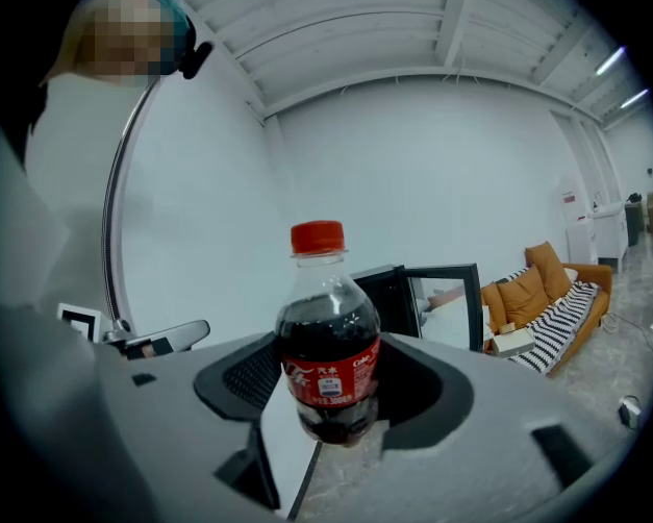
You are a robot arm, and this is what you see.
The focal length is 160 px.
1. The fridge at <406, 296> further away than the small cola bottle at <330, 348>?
Yes
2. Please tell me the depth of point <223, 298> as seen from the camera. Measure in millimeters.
528mm
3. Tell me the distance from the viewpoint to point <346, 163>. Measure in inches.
44.3in
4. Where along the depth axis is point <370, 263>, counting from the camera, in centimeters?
112.9cm
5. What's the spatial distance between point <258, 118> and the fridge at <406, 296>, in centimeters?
193.3cm
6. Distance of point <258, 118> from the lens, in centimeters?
113.9cm
